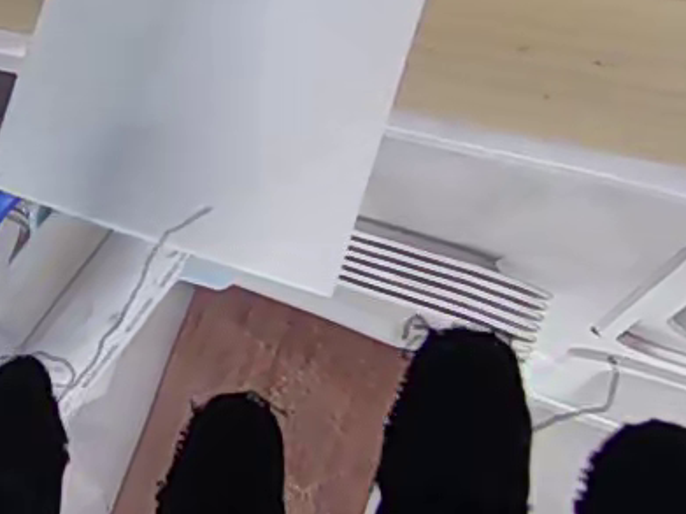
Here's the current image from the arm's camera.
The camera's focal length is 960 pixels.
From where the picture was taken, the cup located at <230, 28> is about 22.3 centimetres away.
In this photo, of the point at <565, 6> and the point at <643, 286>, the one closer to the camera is the point at <565, 6>.
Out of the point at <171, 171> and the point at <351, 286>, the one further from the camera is the point at <351, 286>.
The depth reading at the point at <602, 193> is 56.7 centimetres.
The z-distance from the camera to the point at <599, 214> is 56.9 centimetres.
